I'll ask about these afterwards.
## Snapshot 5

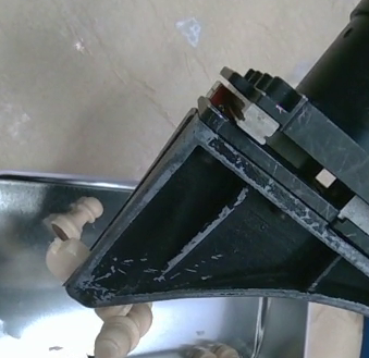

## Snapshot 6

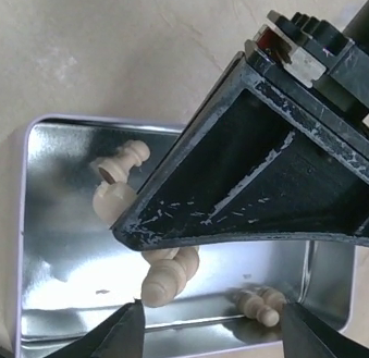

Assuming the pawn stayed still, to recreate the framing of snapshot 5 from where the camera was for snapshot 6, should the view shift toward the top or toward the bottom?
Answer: Toward the top
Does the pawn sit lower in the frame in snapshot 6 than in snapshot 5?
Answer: No
